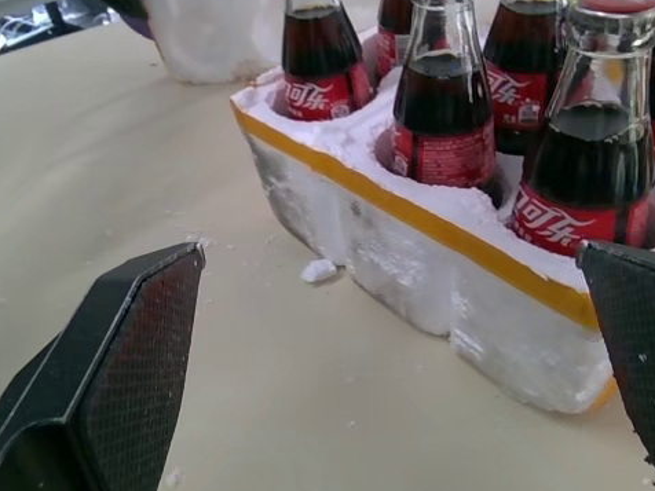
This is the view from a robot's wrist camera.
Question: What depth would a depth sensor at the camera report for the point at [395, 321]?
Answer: ~0.317 m.

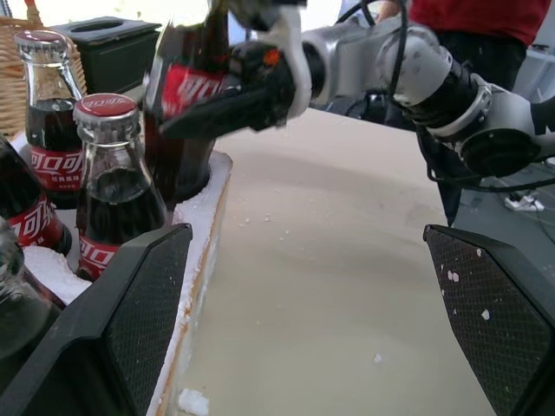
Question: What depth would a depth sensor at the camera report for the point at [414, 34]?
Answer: ~0.272 m.

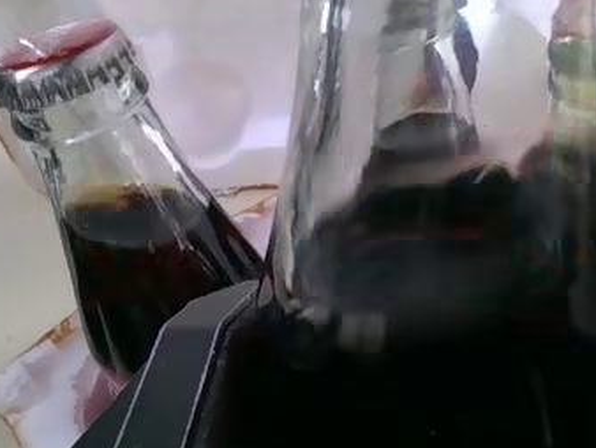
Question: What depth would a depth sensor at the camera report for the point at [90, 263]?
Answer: ~0.164 m.

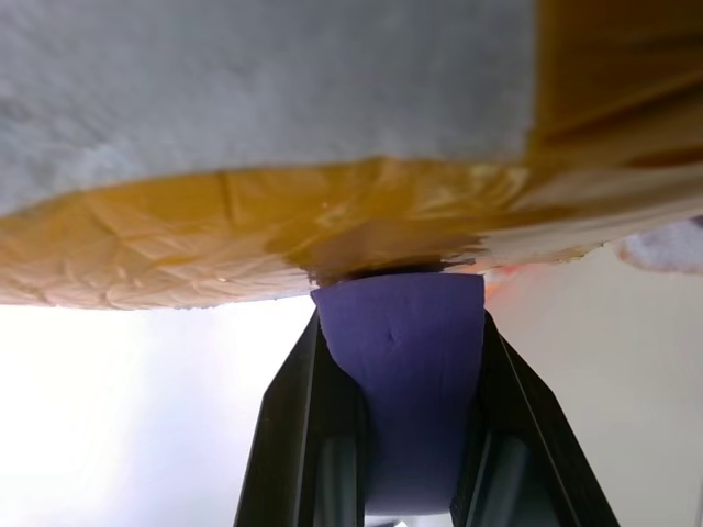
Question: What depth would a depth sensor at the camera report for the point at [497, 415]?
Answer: ~0.062 m.

